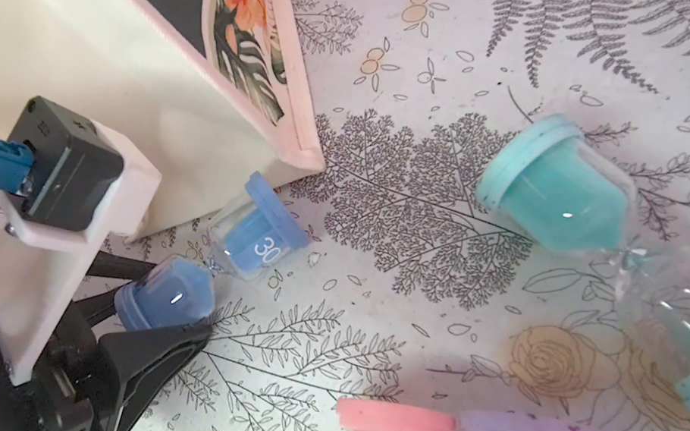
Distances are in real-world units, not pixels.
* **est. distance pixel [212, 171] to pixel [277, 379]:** 0.113 meters
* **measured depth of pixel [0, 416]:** 0.149 meters
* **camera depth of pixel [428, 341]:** 0.246 meters
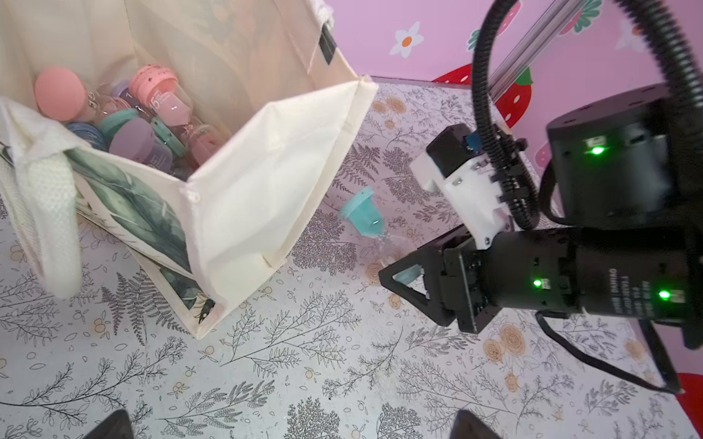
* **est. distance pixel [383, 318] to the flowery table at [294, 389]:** 0.134 meters
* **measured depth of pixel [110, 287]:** 0.288 meters
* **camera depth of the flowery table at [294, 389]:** 0.318 meters
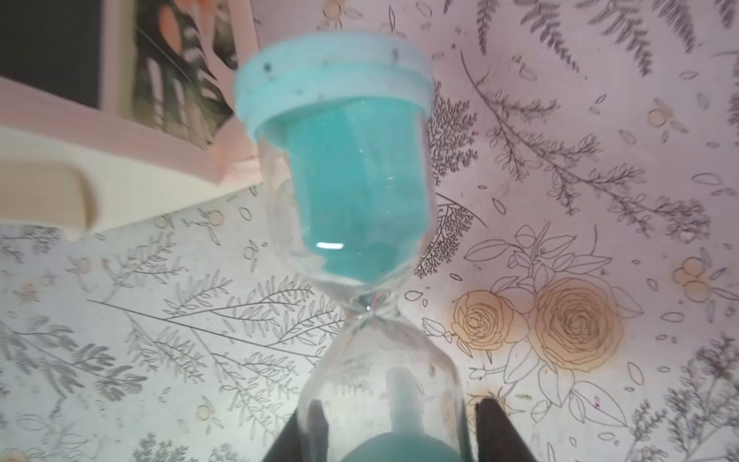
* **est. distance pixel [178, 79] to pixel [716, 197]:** 0.231 meters
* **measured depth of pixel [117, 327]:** 0.204 meters
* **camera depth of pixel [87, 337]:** 0.209 meters
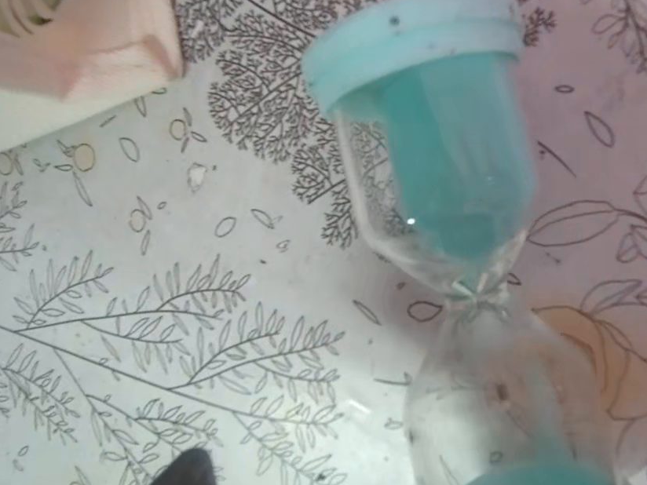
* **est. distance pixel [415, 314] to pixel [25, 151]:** 0.137 meters
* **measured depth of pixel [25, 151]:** 0.189 meters
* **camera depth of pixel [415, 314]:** 0.131 meters
